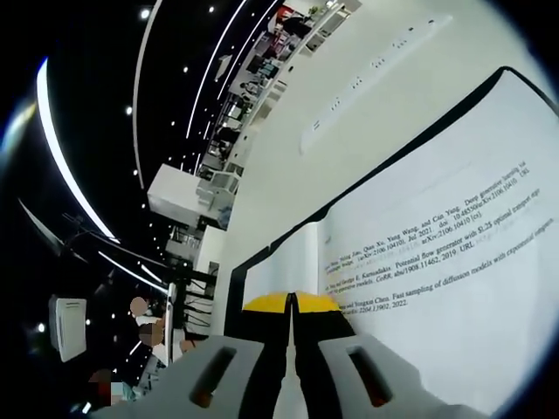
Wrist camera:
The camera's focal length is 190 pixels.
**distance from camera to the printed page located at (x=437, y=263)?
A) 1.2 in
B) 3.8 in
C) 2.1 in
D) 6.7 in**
C) 2.1 in

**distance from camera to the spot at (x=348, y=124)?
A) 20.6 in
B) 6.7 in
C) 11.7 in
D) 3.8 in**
B) 6.7 in

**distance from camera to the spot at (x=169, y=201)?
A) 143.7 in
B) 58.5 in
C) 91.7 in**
A) 143.7 in

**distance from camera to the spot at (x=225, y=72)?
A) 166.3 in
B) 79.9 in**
A) 166.3 in

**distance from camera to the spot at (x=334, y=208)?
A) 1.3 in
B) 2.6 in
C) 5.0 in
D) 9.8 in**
C) 5.0 in

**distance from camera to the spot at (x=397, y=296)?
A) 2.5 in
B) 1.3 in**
A) 2.5 in

